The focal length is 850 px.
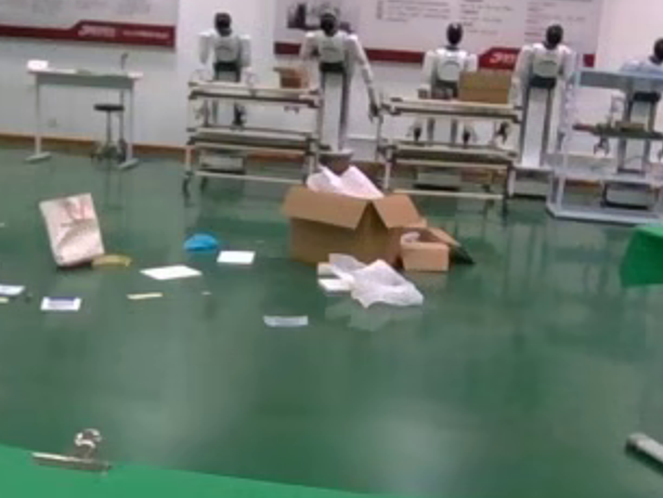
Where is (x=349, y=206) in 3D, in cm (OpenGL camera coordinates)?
(9.1, 21.9, -444.7)

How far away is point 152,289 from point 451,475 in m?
1.89

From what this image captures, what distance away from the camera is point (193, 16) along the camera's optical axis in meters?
7.19

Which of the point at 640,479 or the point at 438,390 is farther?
the point at 438,390

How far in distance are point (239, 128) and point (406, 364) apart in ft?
12.32

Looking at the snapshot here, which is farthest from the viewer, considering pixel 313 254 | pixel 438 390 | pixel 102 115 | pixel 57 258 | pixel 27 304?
pixel 102 115

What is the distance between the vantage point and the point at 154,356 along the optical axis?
3.15 meters

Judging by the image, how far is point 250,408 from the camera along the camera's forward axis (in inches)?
110.86

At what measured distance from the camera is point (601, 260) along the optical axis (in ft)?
16.41

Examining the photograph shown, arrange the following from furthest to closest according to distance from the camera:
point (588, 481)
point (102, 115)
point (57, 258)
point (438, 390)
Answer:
point (102, 115) > point (57, 258) > point (438, 390) > point (588, 481)

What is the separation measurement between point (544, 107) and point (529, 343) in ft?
11.08

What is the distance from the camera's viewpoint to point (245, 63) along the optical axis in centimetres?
662.5

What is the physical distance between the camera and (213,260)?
14.405ft

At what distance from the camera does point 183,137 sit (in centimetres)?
748.9

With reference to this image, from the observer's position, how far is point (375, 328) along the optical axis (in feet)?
12.03

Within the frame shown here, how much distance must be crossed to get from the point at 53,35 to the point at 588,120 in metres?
4.52

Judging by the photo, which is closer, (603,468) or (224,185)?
(603,468)

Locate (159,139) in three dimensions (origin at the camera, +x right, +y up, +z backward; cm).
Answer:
(-151.5, 95.8, -742.8)

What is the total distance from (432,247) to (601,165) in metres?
2.53

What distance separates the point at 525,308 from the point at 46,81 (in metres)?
4.73

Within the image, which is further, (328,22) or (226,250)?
(328,22)

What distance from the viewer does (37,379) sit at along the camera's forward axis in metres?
2.87

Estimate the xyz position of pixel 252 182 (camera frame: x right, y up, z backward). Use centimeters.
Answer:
(-60.8, 50.2, -647.8)
